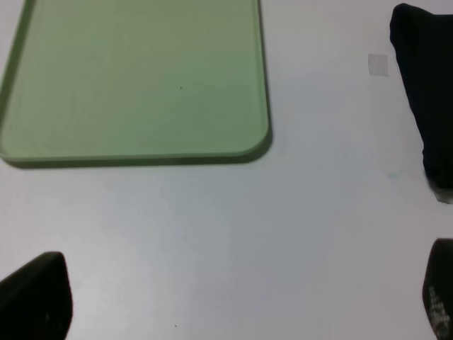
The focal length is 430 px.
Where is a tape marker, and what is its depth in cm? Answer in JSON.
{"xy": [379, 64], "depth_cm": 45.2}
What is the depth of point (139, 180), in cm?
38.4
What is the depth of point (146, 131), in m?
0.41
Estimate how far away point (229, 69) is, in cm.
44.4
